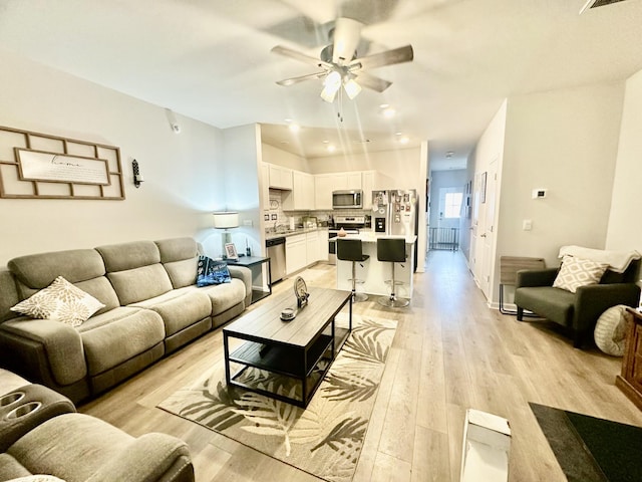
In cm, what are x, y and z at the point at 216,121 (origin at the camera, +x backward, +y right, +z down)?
(-395, -161, -184)

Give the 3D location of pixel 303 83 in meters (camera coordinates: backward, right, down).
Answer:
(-2.80, -0.19, -1.71)

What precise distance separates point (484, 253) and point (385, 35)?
11.9 feet

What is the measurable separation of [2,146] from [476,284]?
20.4 feet

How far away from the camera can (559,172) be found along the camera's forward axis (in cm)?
314

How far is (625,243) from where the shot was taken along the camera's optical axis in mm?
2738

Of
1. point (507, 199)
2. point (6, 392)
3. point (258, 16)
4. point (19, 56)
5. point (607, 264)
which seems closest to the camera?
point (6, 392)

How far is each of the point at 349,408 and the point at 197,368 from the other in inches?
56.1

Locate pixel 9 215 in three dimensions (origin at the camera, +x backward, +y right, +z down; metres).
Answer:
(-2.21, -2.67, -0.22)

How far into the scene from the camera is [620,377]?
2.02 m

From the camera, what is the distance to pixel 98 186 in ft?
9.13

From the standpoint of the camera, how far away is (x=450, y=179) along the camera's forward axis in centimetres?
922

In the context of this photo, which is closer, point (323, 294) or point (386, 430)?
point (386, 430)

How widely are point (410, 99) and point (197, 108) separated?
2.81 meters

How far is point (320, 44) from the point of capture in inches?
85.9

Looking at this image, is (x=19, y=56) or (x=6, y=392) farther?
(x=19, y=56)

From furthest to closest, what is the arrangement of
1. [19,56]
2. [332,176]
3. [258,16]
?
1. [332,176]
2. [19,56]
3. [258,16]

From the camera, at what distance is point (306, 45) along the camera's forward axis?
7.23 feet

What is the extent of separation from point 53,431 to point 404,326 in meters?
2.94

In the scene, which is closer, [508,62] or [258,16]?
[258,16]

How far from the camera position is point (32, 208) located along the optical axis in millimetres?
2332

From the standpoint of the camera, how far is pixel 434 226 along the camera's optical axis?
949 centimetres

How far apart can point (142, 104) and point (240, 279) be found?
2.48 m
